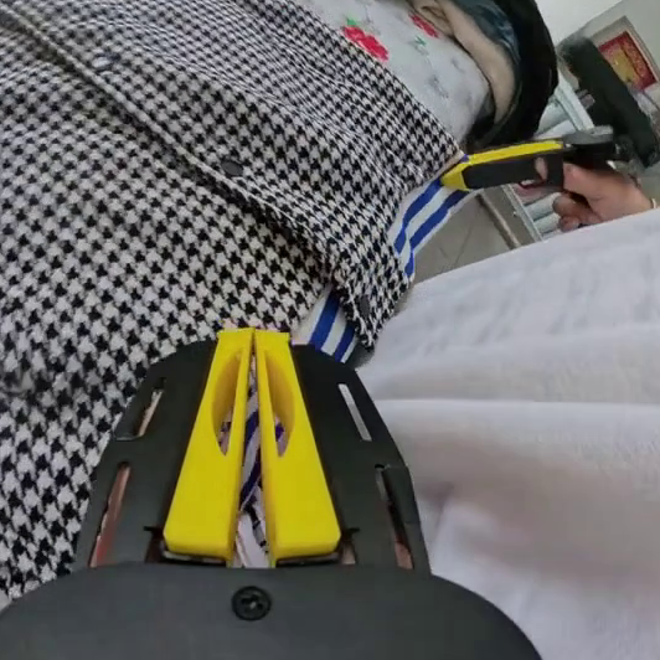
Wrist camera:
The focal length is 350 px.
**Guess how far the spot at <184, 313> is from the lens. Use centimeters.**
20.7

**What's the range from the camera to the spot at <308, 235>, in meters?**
0.257

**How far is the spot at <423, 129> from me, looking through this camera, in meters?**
0.373

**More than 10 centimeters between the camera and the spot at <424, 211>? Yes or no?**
Yes

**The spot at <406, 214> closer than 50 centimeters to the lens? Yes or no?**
Yes

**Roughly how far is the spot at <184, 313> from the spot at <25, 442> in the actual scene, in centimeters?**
12.5

